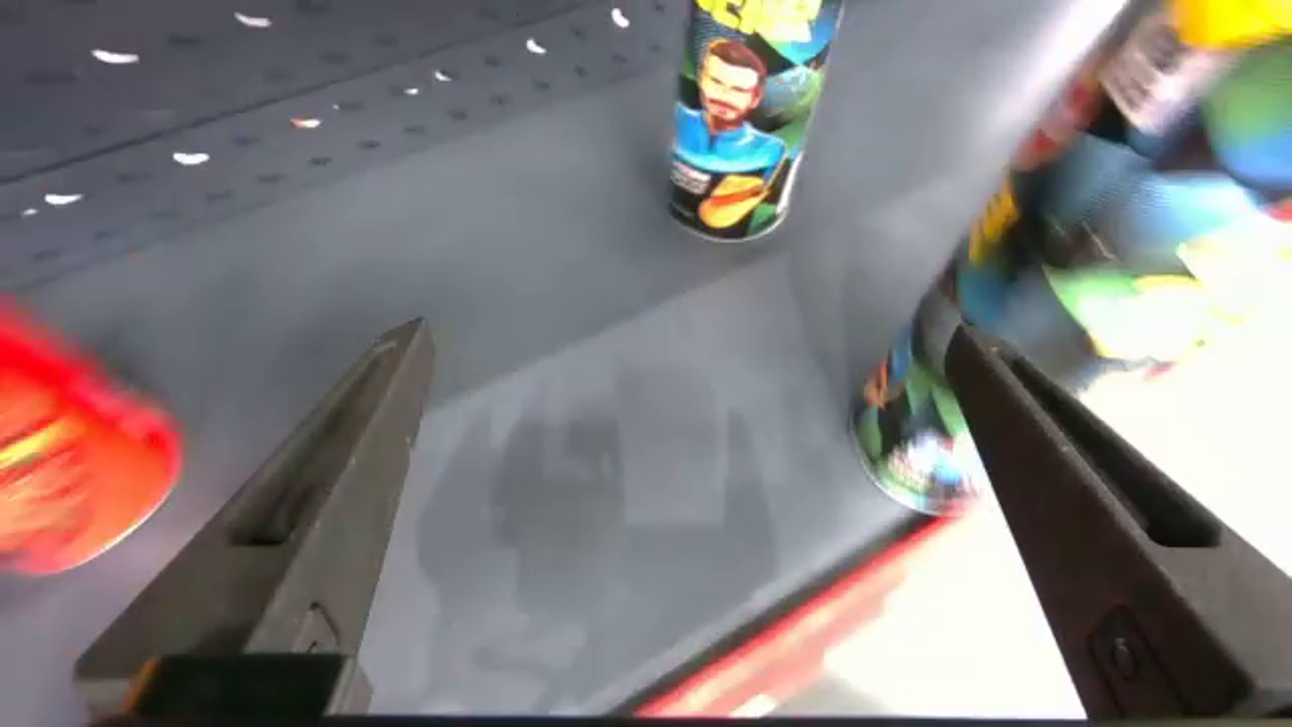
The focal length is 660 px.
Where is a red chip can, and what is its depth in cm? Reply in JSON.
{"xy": [751, 81], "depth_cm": 25.9}
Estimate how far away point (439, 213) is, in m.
0.34
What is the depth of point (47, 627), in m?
0.23
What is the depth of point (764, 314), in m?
0.31
